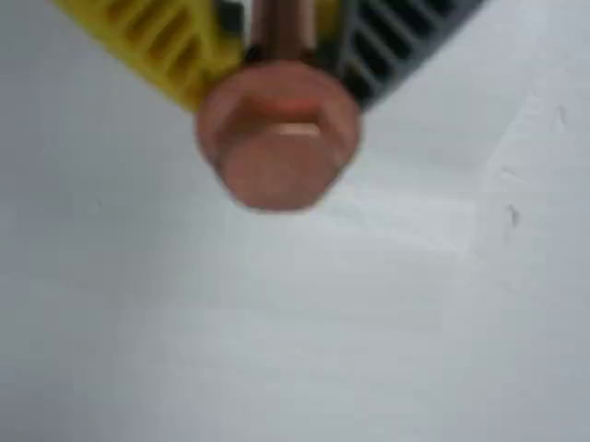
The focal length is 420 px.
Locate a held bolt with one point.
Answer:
(276,137)

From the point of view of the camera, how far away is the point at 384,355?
0.230 metres

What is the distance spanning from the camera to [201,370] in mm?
226

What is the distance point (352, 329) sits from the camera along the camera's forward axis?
0.752 feet

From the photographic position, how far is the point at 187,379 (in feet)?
0.740
